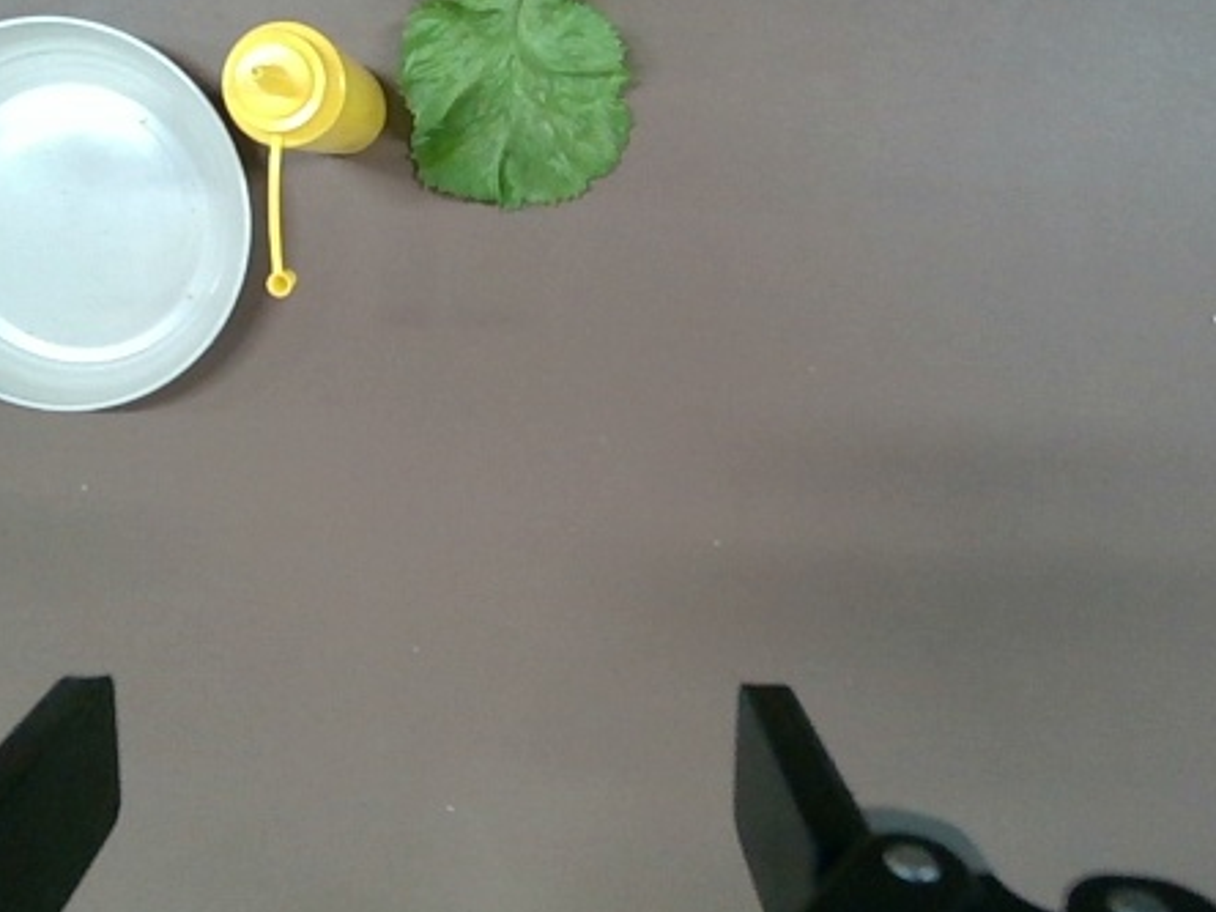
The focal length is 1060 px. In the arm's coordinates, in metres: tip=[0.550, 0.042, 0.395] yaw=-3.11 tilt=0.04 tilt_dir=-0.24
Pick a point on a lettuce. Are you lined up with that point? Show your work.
Lettuce: pixel (518, 64)
Spot straight below the gripper: (507, 355)
Offset right in the picture ~ 0.009 m
Offset up in the picture ~ 0.149 m
Picture right, in the arm's axes = (cos(yaw), sin(yaw)) = (cos(-3.11), sin(-3.11)) = (-1.000, -0.032)
Picture up, in the arm's axes = (-sin(yaw), cos(yaw)) = (0.032, -1.000)
Move = offset right * picture right + offset up * picture up = 0.009 * (-1.000, -0.032) + 0.149 * (0.032, -1.000) = (-0.004, -0.149) m
Goal = tip + move = (0.550, 0.042) + (-0.004, -0.149) = (0.546, -0.107) m
Length of the move = sqrt((-0.004)**2 + (-0.149)**2) = 0.149 m
Lined up (within 0.02 m)? 0.149 >= 0.02, so no
